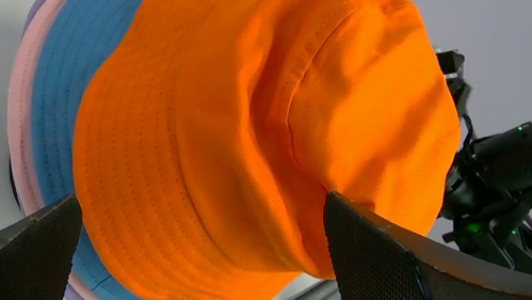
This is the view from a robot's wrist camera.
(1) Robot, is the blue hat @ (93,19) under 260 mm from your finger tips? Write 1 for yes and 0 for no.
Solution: 1
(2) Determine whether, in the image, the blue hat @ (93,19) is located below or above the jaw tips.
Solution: above
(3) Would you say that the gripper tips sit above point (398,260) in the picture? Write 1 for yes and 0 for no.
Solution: 1
